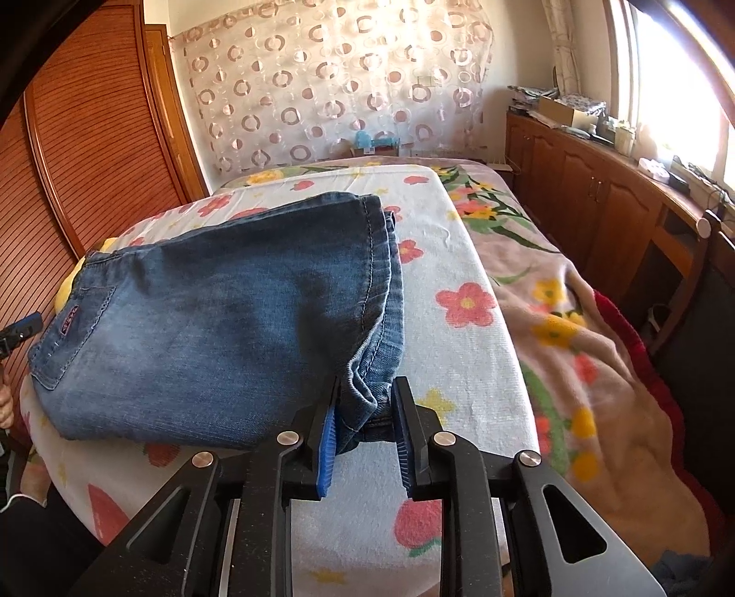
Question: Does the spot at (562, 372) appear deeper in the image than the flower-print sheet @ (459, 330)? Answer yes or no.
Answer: Yes

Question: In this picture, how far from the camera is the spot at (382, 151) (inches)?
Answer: Approximately 65.3 in

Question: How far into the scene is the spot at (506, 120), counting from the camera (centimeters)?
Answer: Approximately 148.3 cm

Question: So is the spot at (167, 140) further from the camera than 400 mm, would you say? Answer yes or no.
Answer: Yes

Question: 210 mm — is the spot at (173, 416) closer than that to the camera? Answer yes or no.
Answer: Yes

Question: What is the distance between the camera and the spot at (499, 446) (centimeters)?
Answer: Approximately 12.0 cm

